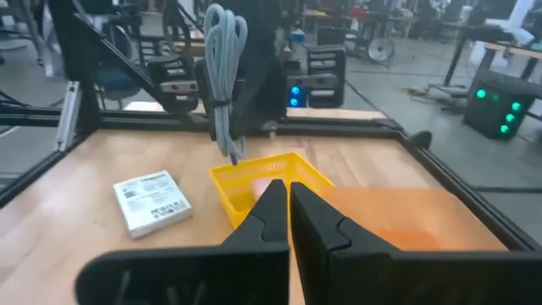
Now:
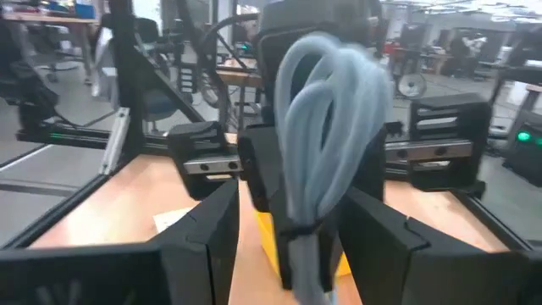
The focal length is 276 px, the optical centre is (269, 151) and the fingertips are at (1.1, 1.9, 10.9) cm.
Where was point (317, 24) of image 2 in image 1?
out of view
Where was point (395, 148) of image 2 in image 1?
[293, 78]
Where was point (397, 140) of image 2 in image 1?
[296, 73]
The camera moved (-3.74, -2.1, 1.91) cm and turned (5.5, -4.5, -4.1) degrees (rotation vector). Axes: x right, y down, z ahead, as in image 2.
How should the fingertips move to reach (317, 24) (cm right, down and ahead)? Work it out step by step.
In image 1: out of view, so can't triangulate
Depth ≈ 14.3 cm
Right of the camera = (x - centre x) * depth / focal length = (317 - 269) * 14.3 / 276 = 2.5 cm
Down from the camera = (y - centre y) * depth / focal length = (24 - 151) * 14.3 / 276 = -6.6 cm
Offset = (right, down, depth) - fingertips = (2.5, -6.6, 14.3) - (1.1, 1.9, 10.9) = (1.4, -8.5, 3.4) cm
Between the fingers? no
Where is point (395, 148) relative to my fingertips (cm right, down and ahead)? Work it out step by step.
In image 1: (293, 78)
Lens distortion: small
Without the rotation = (293, 78) rotated by (-5.5, 4.5, 4.1) degrees = (319, 108)
Parallax in x = 319 - 395 = -76 px
Pixels from centre = 319 - 269 = 50 px
Depth = (focal length * move right - pixels from centre * move ahead) / parallax = (276 * (-3.74) - 50 * 1.91) / (-76) = (-1032.24 - 95.5) / (-76) = -1127.74 / (-76) = 14.8 cm
Right of the camera = (x - centre x) * depth / focal length = (395 - 269) * 14.8 / 276 = 6.8 cm
Down from the camera = (y - centre y) * depth / focal length = (148 - 151) * 14.8 / 276 = -0.2 cm
Offset = (right, down, depth) - fingertips = (6.8, -0.2, 14.8) - (1.1, 1.9, 10.9) = (5.7, -2.1, 3.9) cm
Between the fingers? no
